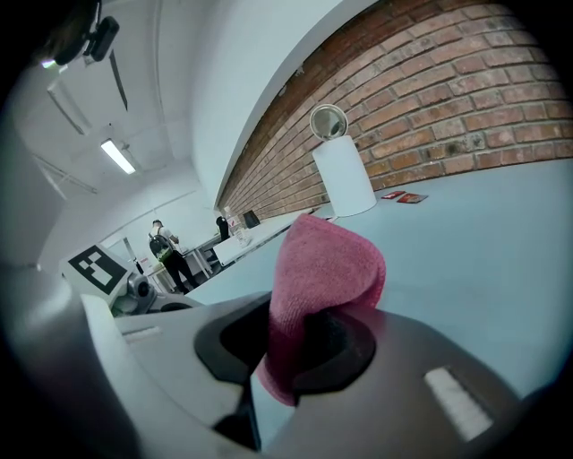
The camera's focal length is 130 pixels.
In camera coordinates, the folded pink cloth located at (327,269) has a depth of eight centimetres.
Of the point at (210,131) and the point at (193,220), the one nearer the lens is the point at (210,131).
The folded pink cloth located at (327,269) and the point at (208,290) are thirty-five centimetres apart.
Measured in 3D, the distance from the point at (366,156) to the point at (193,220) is three hundred eighty-eight centimetres.
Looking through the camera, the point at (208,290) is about thirty centimetres away.
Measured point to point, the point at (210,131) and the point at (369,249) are one hundred eighty-two centimetres apart.
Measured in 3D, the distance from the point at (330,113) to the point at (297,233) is forty-six centimetres.
